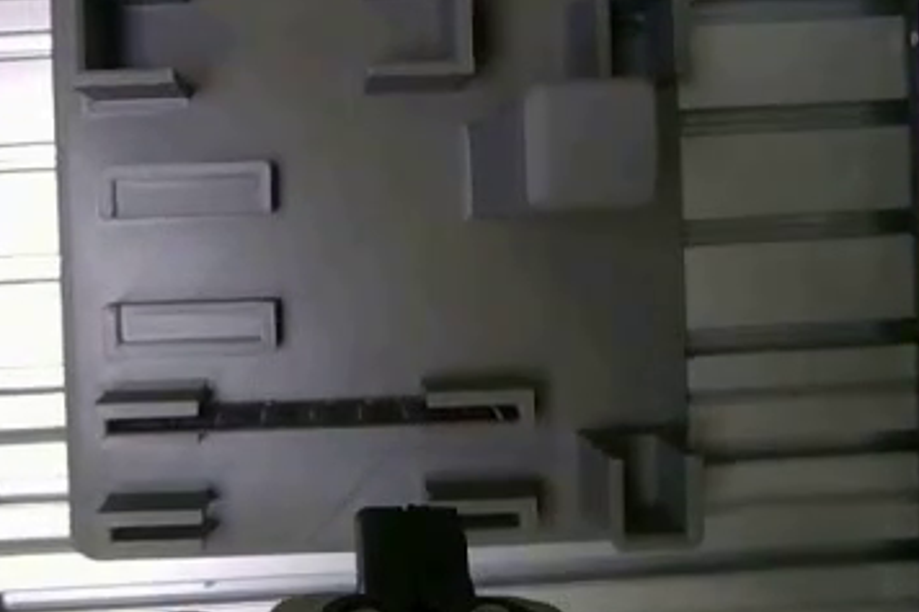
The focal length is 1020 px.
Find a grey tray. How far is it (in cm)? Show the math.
Position in the image: (349, 94)
Edge pixels: (60, 263), (684, 246)
Span in pixels = √((684 − 60)² + (263 − 246)²) = 624 px
Physical span ≈ 21.8 cm
Depth = focal length × physical span ÷ span in pixels = 1020 × 21.8 ÷ 624 = 35.6 cm
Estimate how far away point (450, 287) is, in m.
0.355
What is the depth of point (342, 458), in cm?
35.4
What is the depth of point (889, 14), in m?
0.362
